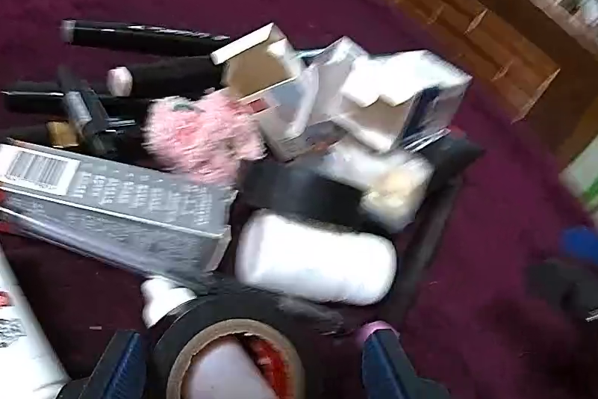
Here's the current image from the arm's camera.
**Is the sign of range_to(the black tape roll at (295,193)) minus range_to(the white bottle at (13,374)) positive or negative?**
positive

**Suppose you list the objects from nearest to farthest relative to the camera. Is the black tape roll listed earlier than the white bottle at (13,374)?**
no

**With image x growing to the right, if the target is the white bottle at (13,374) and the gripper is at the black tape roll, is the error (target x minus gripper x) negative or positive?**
negative

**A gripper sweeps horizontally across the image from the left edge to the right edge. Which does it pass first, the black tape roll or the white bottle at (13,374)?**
the white bottle

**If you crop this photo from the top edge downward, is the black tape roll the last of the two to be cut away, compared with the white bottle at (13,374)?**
no

